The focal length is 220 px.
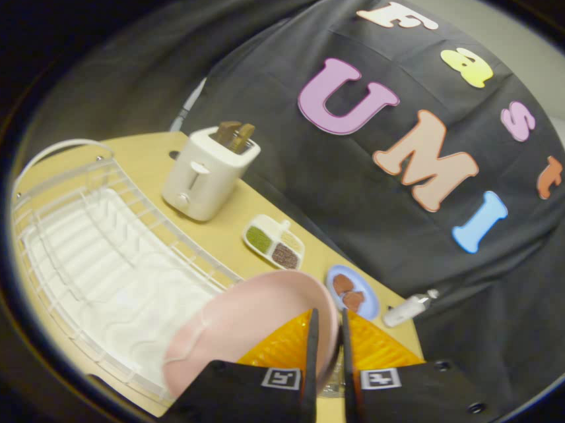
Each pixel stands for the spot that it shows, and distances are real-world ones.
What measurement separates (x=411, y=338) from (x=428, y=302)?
20.0 centimetres

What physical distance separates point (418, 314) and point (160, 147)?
4.598 ft

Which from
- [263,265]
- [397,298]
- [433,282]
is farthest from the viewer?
[433,282]

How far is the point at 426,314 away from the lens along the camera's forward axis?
812mm

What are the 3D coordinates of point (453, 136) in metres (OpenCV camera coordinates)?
(0.597, -0.344, 0.562)

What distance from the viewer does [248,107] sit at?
2.412 ft

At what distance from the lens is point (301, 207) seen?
2.684 feet

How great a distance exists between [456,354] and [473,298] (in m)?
0.359

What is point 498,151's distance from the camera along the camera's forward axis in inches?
19.77

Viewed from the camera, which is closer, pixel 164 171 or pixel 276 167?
pixel 164 171

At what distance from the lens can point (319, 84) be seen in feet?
2.103

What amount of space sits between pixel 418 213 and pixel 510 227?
1.709 ft

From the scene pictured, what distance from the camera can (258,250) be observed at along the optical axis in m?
0.500

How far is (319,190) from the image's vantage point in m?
0.773

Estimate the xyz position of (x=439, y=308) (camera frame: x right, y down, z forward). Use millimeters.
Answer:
(772, 567, 778)

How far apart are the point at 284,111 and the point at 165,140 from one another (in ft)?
1.444

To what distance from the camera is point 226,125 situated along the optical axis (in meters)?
0.442

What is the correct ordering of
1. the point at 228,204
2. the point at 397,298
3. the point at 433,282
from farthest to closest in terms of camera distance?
the point at 433,282, the point at 397,298, the point at 228,204

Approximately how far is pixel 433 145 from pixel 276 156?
0.574 metres

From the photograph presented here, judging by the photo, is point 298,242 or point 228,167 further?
point 298,242

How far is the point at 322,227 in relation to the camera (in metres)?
0.823

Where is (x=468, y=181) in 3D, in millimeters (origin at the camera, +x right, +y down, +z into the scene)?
(688, -154, 591)

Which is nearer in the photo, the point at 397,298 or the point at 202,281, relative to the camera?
the point at 202,281
